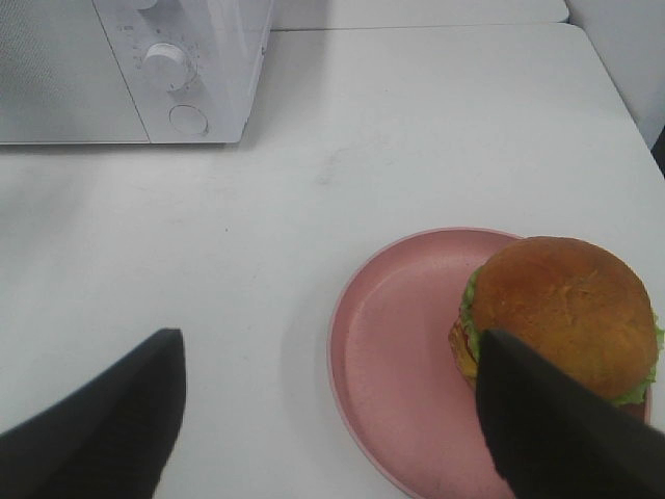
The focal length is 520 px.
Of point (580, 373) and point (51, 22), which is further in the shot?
point (51, 22)

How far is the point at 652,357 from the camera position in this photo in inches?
10.53

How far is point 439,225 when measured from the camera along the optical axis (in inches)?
18.04

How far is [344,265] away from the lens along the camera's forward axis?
43.4 cm

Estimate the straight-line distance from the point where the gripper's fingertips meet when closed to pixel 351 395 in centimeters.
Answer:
24.8

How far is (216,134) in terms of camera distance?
0.515 meters

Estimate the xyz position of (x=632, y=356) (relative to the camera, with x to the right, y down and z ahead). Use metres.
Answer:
(0.152, 0.064, 0.265)

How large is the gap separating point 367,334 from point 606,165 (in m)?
0.295

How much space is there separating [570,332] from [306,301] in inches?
7.93

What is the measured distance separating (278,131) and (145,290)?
223 mm

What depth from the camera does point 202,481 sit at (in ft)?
1.079

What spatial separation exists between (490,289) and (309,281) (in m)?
0.162

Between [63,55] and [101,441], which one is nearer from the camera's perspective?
[101,441]

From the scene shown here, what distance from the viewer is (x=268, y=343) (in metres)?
0.390

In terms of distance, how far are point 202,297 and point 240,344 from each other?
2.22 inches

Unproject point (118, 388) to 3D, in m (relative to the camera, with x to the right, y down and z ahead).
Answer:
(-0.036, 0.026, 0.087)

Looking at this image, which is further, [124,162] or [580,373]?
[124,162]

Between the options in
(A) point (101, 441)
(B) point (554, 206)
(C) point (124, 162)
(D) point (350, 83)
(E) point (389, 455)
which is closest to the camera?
(A) point (101, 441)

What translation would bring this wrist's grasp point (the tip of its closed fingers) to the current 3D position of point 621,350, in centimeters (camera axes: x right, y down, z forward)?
(14.6, 3.0, 14.5)

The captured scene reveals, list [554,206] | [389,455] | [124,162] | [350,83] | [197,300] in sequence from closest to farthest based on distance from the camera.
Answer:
[389,455] → [197,300] → [554,206] → [124,162] → [350,83]

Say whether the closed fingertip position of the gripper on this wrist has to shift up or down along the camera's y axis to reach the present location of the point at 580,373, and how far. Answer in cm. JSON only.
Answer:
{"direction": "down", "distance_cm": 4.3}

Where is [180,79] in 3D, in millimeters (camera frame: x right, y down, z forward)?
(-130, -129, 447)

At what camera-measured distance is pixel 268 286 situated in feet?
1.392

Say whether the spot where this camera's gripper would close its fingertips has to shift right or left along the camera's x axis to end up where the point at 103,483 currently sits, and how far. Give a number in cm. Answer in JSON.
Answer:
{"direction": "left", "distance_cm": 3.4}

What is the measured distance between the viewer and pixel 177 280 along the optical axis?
1.421 feet

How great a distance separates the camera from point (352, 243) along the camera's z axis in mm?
449

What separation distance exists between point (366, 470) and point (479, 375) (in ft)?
0.783
